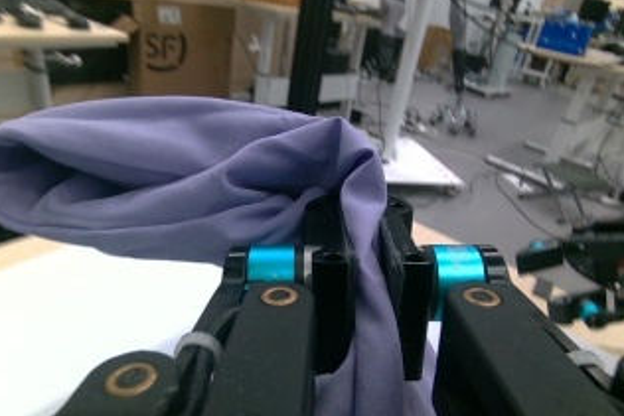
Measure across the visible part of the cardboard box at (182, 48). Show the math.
Actual size: about 55.0 cm
Opposite edges: (130, 45), (231, 51)
Size in pixels = sqrt((231 - 130)^2 + (51 - 45)^2) = 101 px
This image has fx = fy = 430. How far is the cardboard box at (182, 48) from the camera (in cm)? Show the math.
Depth = focal length * actual size / size in pixels = 430 * 55.0 / 101 = 234.2 cm
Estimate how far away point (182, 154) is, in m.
0.11
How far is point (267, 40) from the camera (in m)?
2.21
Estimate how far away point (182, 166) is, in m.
0.11
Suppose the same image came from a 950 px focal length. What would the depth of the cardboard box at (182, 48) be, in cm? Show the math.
Depth = focal length * actual size / size in pixels = 950 * 55.0 / 101 = 517.3 cm
